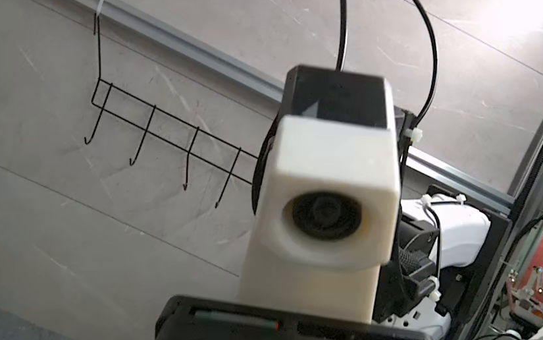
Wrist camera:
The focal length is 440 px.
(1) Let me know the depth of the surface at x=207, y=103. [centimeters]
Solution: about 73.6 cm
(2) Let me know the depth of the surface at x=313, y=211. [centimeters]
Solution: about 11.0 cm
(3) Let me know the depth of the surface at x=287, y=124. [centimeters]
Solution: about 10.9 cm
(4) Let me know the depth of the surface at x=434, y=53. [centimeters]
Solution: about 70.7 cm
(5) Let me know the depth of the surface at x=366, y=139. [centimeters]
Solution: about 10.7 cm
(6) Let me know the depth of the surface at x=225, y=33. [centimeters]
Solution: about 73.0 cm
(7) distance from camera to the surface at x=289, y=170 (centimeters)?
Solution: about 9.9 cm
